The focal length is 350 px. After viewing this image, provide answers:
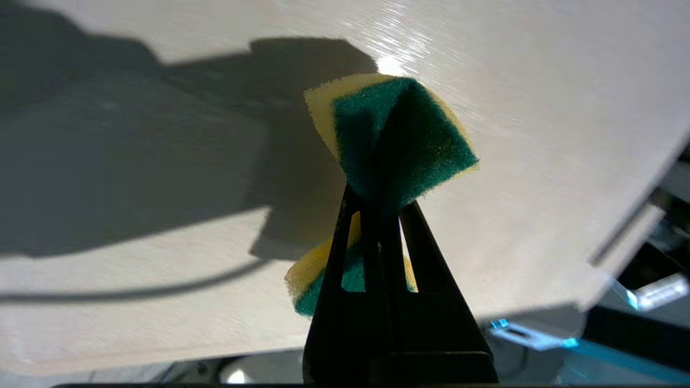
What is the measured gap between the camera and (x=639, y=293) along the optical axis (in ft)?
0.927

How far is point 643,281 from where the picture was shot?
0.937 ft

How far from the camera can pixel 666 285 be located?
27.1 centimetres
